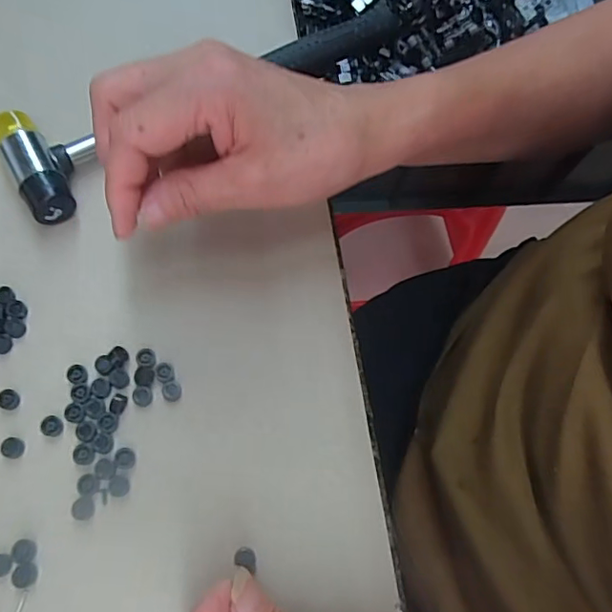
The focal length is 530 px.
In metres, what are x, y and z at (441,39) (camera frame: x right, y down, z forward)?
(0.132, -0.265, 0.544)

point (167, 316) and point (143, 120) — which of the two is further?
point (167, 316)

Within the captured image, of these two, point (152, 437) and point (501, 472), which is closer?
point (152, 437)

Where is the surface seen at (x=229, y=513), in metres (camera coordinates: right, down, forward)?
(-0.034, 0.091, 0.231)

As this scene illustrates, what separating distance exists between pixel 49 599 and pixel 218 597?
8.2 cm

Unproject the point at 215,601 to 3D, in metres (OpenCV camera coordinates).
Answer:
(-0.032, 0.101, 0.180)

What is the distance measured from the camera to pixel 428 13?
0.54 m

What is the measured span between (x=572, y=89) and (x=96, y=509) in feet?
1.07

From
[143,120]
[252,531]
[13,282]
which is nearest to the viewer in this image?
[143,120]

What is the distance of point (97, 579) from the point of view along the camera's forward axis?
0.21m

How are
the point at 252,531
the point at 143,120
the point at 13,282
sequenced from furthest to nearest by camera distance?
the point at 13,282, the point at 252,531, the point at 143,120

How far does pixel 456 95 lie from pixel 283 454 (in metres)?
0.19

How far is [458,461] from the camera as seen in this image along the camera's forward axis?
287mm

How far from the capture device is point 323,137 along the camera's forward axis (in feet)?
0.73

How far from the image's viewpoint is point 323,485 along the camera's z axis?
24.1cm

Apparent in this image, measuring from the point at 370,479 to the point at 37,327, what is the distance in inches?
6.87

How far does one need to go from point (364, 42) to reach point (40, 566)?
335mm

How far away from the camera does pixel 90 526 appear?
8.69 inches

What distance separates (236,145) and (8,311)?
0.14 meters

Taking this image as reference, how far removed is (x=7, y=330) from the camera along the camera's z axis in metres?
0.24

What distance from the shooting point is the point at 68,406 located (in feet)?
0.77

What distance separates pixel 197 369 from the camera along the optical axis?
252 mm

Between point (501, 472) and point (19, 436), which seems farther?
point (501, 472)
